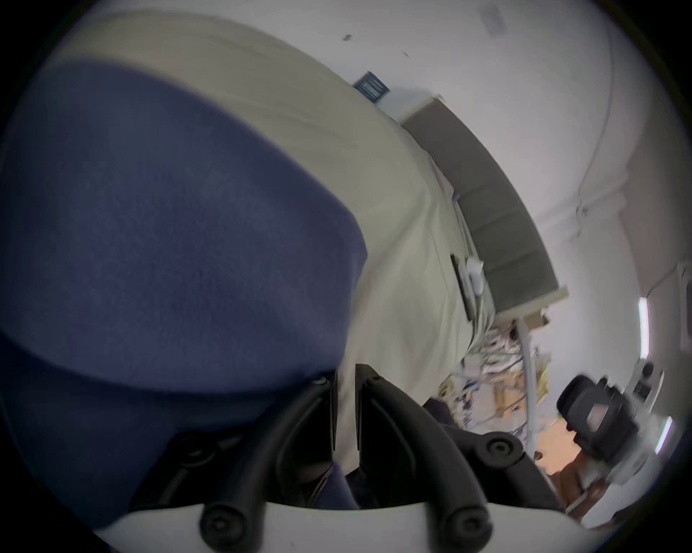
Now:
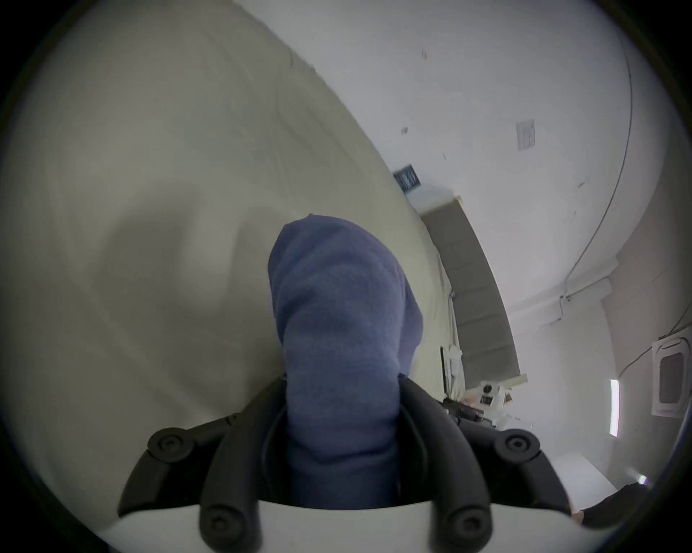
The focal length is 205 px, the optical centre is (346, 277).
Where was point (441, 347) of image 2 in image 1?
[454, 258]
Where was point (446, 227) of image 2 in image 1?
[431, 129]
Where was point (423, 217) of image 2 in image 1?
[403, 125]
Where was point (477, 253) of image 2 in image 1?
[475, 148]
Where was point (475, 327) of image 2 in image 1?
[493, 233]
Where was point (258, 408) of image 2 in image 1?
on the gripper
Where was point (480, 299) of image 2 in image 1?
[492, 198]
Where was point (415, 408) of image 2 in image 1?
on the gripper
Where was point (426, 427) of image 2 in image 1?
on the gripper
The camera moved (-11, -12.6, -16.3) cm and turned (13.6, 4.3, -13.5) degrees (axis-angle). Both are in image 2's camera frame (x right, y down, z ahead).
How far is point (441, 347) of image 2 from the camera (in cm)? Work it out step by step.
Match in image 1: (454, 258)
Lens distortion: too large to triangulate
Depth ≈ 61.9 cm
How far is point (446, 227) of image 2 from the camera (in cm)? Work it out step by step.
Match in image 1: (431, 129)
Lens distortion: too large to triangulate
Depth ≈ 116.9 cm
